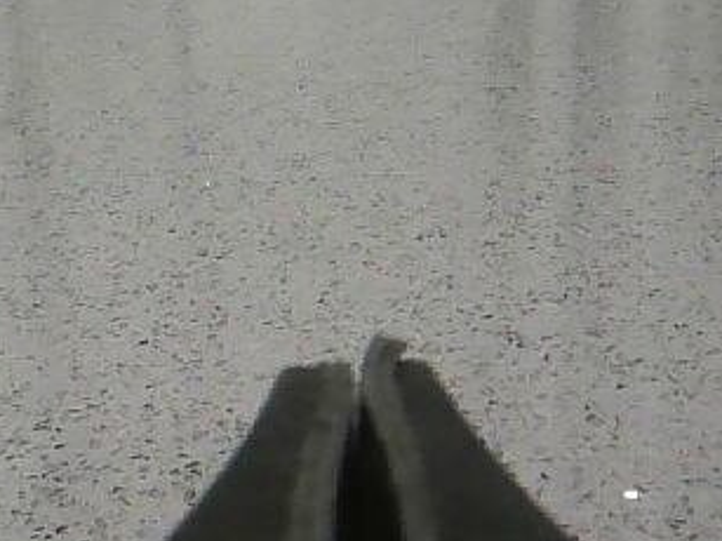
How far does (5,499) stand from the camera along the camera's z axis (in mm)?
251

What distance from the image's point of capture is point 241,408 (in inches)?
10.78

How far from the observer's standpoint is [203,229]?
1.184ft

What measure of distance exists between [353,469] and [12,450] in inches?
6.96

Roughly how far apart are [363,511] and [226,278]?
226 millimetres

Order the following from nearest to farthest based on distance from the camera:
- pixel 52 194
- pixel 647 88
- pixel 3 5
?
pixel 52 194 → pixel 647 88 → pixel 3 5

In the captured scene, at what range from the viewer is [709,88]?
1.429 feet

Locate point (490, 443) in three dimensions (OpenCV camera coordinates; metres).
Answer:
(0.028, 0.037, 0.255)

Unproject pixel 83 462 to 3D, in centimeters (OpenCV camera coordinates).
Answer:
(-6.2, 4.2, 26.0)

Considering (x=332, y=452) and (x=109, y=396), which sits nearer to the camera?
(x=332, y=452)

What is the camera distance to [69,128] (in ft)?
1.48

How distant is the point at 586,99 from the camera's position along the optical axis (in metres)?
0.43

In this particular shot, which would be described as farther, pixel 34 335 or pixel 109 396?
pixel 34 335

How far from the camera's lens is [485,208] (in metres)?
0.36

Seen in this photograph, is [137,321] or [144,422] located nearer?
[144,422]

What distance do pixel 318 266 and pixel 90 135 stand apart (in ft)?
0.50

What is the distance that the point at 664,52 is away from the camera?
47.5cm

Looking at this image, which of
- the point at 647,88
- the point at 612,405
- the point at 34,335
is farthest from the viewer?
the point at 647,88

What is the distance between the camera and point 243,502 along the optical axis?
0.296 ft

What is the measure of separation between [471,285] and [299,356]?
0.178ft

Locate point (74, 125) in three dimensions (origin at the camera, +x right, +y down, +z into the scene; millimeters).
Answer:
(-113, -57, 451)

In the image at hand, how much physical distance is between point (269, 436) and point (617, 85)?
0.37m

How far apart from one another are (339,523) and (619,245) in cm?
24.6
